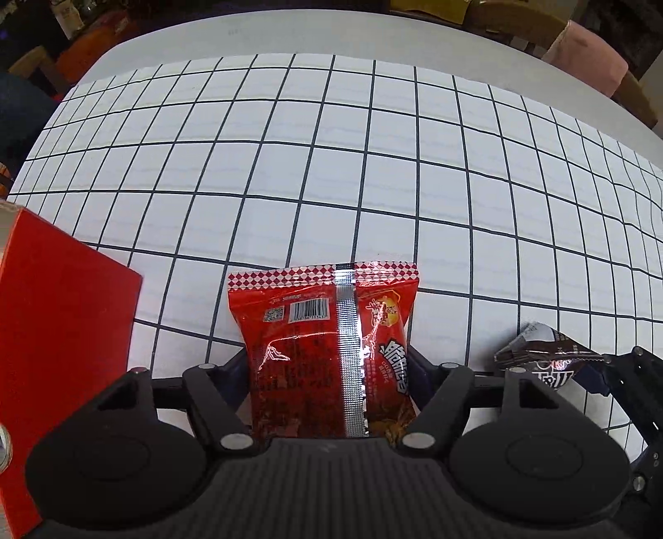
### How much distance separates the camera from the spot at pixel (172, 417)?
14.5 cm

### What is the distance between the camera and the spot at pixel (183, 331)?
15.7 cm

### For this image, determine the depth of the spot at pixel (196, 292).
16.2 cm

### Does the spot at pixel (103, 441) or the spot at pixel (369, 287) sit farther from the camera?
the spot at pixel (369, 287)

### need distance the spot at pixel (96, 321) to the spot at pixel (183, 331)
5.0 cm

### Work out how far the spot at pixel (530, 386) is from the camera's viewpoint.
7.4 cm

